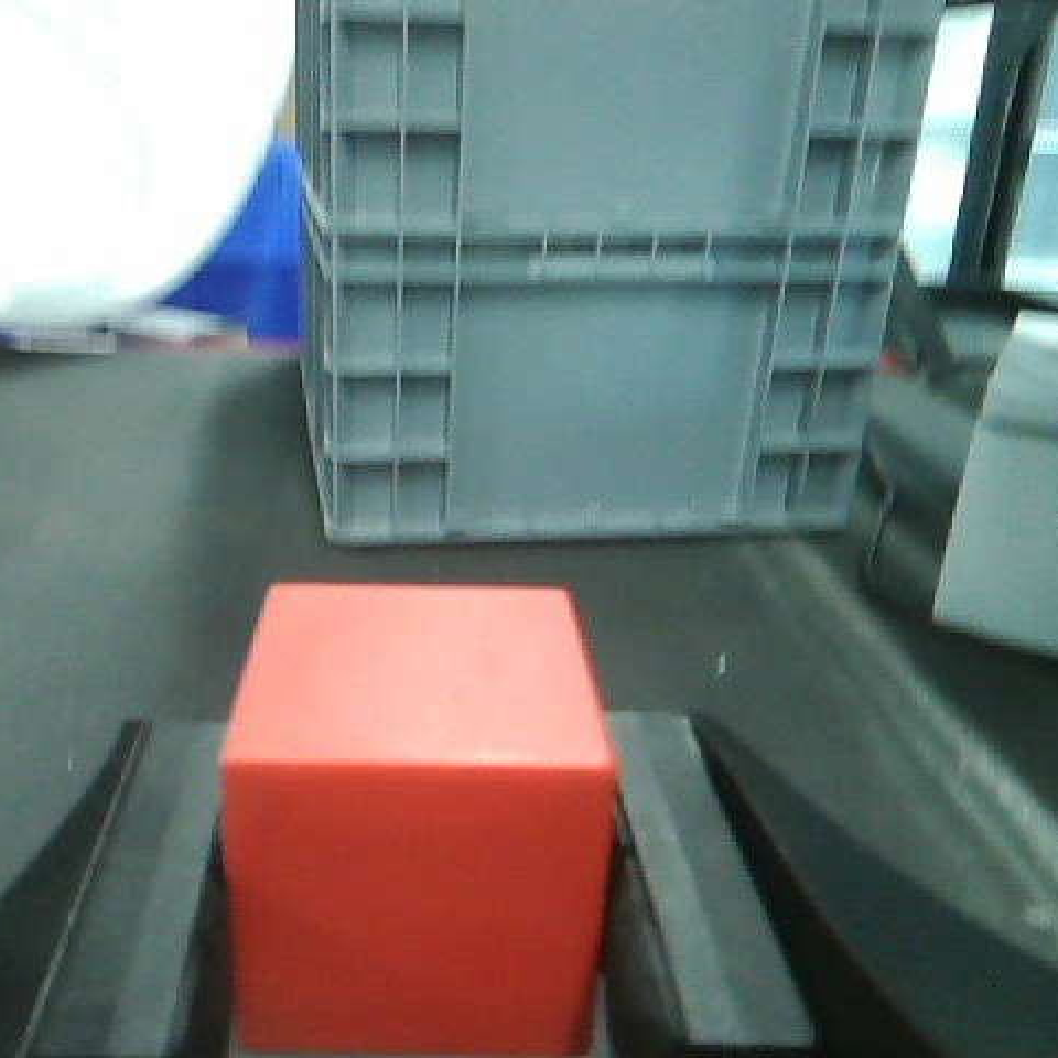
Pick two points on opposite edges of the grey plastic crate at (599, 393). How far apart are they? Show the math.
Real span ≈ 21.0 cm
Edge pixels: (598, 534), (601, 243)
Apparent span = √((601 − 598)² + (534 − 243)²) = 291 px
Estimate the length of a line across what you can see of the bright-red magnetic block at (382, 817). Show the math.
Real span ≈ 3.2 cm
Edge pixels: (222, 814), (614, 823)
Apparent span = √((614 − 222)² + (823 − 814)²) = 392 px
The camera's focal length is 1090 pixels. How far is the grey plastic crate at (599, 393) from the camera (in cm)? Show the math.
Distance = focal length × real span ÷ apparent span = 1090 × 21.0 ÷ 291 = 78.7 cm
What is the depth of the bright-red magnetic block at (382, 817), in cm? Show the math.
Distance = focal length × real span ÷ apparent span = 1090 × 3.2 ÷ 392 = 8.9 cm
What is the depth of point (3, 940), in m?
0.080
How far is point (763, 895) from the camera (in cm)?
8.7
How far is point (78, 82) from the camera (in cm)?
115.1
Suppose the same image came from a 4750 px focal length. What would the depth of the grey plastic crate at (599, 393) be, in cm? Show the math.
Distance = focal length × real span ÷ apparent span = 4750 × 21.0 ÷ 291 = 342.8 cm
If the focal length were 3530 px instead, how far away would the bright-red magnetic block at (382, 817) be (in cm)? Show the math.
Distance = focal length × real span ÷ apparent span = 3530 × 3.2 ÷ 392 = 28.8 cm
